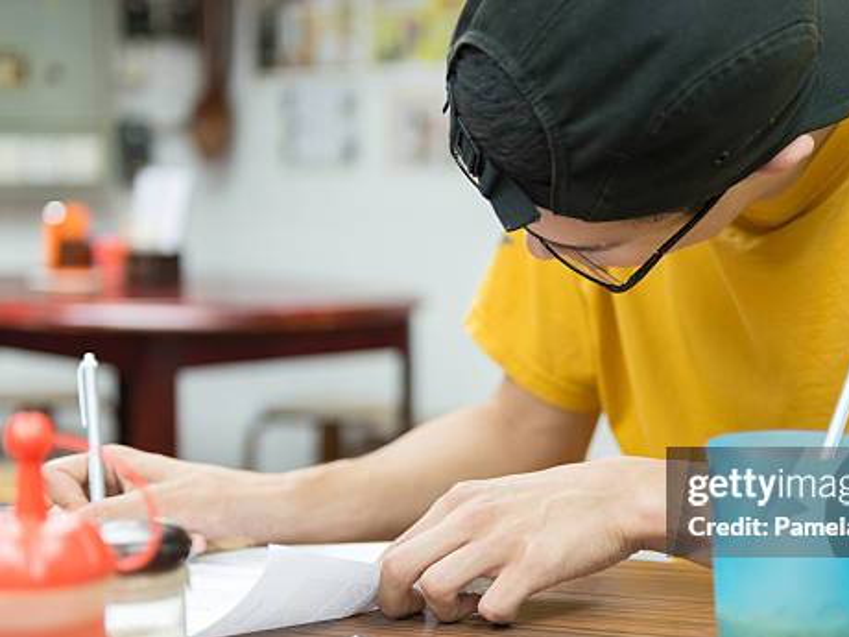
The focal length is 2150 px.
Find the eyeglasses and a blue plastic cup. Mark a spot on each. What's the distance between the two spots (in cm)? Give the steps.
Eyeglasses: at (609, 274), depth ≈ 141.6 cm
Blue plastic cup: at (792, 588), depth ≈ 102.7 cm
Gap in the image plane ≈ 18.6 cm
Depth gap = 141.6 - 102.7 = 38.9 cm
Total distance = √(gap in the image plane² + depth gap²) = √(18.6² + 38.9²) = 43.1 cm
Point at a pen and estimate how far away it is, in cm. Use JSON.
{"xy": [91, 425], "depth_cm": 122.6}
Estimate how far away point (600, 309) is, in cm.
166.5
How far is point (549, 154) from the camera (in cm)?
121.0
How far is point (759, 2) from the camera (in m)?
1.188
